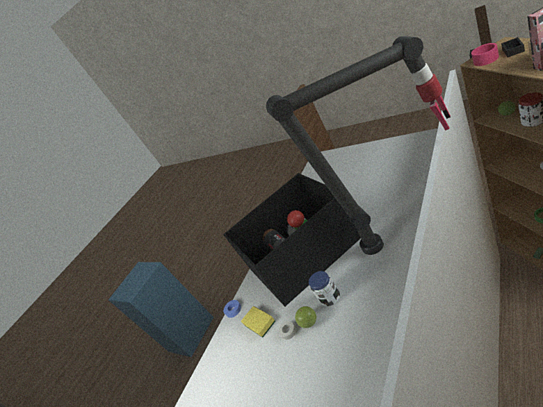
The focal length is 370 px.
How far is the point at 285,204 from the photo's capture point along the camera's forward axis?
1.542 meters

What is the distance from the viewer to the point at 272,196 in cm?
150.3

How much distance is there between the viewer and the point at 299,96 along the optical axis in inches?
39.32

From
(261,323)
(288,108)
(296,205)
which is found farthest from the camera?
(296,205)

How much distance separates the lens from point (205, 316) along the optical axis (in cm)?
280.5

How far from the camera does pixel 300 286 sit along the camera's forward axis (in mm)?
1320

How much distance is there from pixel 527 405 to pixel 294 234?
4.158 ft

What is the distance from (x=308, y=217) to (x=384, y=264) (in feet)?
1.501

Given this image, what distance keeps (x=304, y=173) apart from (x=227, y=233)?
2.214 feet

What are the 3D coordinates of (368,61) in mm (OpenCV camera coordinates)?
(270, -394, 1025)

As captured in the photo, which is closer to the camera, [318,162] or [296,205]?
[318,162]

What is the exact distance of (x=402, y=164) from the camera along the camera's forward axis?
1607mm

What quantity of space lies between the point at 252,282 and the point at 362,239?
1.606ft

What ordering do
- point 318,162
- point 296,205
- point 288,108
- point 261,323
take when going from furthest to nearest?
point 296,205 → point 261,323 → point 318,162 → point 288,108

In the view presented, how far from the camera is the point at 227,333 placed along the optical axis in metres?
1.356

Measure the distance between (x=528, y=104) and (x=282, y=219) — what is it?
1072 mm

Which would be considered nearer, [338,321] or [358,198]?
[338,321]

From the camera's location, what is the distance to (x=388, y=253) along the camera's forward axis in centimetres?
126.8

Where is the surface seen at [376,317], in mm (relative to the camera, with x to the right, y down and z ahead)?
(315, 341, 1108)

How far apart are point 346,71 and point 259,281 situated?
86.1 centimetres

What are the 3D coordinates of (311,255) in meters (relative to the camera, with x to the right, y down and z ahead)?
(0.142, 0.185, 1.303)

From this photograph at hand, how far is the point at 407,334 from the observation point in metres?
0.772

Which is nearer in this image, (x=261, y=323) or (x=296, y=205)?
(x=261, y=323)
